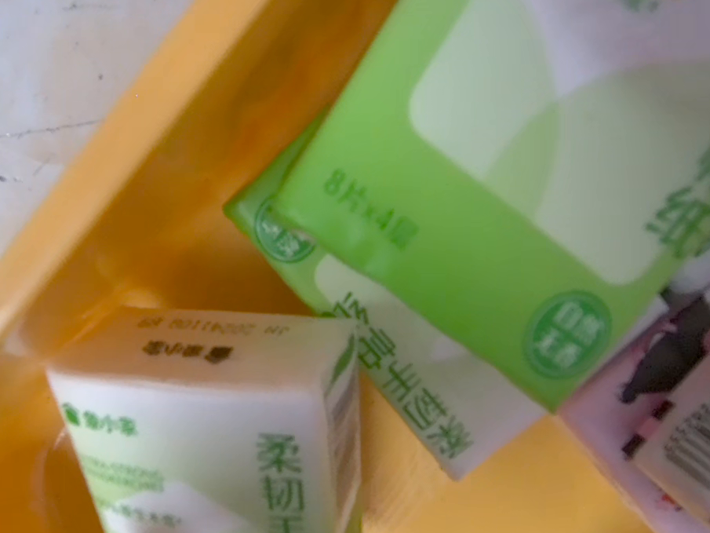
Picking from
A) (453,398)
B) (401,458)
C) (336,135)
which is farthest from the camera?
(401,458)

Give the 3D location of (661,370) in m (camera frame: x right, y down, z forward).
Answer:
(0.062, 0.021, 0.118)

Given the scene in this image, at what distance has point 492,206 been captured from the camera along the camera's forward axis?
0.077 m

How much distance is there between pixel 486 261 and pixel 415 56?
27 mm

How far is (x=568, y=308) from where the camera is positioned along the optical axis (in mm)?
81

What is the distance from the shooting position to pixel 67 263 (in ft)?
0.207

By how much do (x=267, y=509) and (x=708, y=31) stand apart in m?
0.088

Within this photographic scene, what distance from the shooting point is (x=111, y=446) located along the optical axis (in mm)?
84

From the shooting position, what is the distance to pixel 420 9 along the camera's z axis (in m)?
0.072

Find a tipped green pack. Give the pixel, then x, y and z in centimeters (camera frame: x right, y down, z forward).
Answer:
(234, 509), at (-2.1, 4.0, 8.7)

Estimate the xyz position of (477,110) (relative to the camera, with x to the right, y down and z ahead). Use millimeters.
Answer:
(15, -18, 75)

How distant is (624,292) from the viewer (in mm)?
82

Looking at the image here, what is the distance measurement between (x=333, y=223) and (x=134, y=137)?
0.091 feet

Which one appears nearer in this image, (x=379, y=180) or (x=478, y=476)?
(x=379, y=180)

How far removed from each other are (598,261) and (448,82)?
3.2cm

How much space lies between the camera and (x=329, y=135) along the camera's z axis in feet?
0.238

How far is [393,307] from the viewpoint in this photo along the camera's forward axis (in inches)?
4.10

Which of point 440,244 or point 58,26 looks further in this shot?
point 58,26
